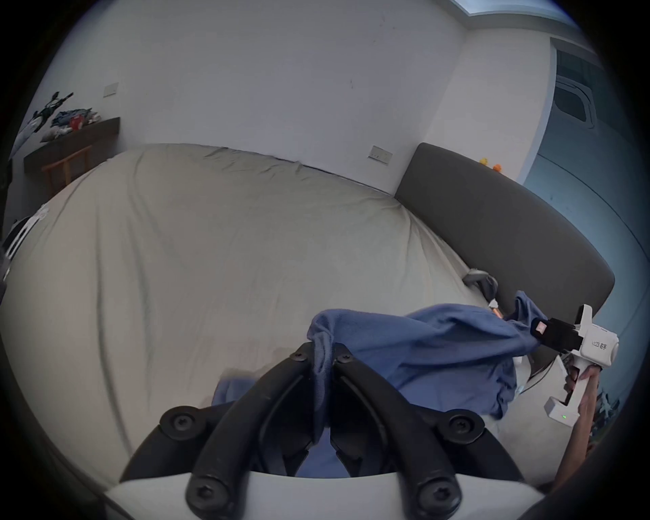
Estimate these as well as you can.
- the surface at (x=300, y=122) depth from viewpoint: 1.011m
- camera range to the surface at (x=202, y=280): 0.295m
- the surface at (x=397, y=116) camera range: 1.049m
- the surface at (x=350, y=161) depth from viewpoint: 1.248m
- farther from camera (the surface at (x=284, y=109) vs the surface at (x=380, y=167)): The surface at (x=380, y=167)
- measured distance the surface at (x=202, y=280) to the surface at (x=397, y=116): 1.486m
